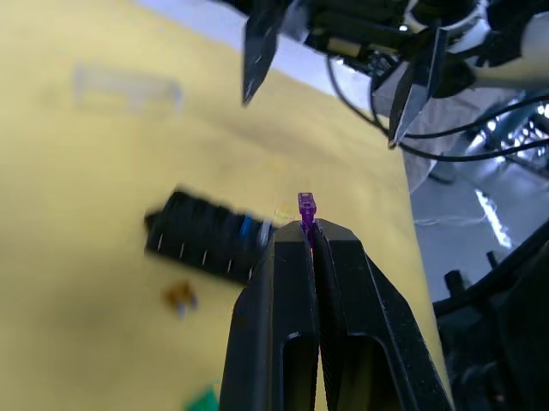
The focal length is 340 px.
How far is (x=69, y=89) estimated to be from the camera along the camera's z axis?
0.989 ft

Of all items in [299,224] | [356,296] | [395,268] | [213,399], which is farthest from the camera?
[395,268]

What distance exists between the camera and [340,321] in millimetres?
60

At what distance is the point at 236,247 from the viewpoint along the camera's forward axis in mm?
220

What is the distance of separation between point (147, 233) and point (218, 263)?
0.178ft

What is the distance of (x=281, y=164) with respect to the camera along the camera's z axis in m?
0.35

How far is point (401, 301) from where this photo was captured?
6.6cm

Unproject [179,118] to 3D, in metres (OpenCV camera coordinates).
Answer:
(-0.093, -0.084, 0.334)

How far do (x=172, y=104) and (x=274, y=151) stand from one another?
114 mm

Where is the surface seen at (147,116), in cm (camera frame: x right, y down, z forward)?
(-11.9, -8.3, 31.7)

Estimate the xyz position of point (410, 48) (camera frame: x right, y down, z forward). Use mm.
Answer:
(79, -91, 196)

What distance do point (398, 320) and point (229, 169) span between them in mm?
261

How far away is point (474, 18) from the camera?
0.903 ft

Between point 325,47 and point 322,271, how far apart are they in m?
0.18

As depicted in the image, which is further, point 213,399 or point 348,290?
point 213,399

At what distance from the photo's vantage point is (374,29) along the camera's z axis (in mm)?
203

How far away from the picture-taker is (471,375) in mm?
348

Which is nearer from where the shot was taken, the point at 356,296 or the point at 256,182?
the point at 356,296

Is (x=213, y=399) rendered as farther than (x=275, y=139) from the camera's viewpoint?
No

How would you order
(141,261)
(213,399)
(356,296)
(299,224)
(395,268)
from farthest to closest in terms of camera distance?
(395,268), (141,261), (213,399), (299,224), (356,296)

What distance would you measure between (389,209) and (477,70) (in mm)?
155

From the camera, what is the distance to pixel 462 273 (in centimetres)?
72.3

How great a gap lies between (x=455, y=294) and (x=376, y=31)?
0.68m
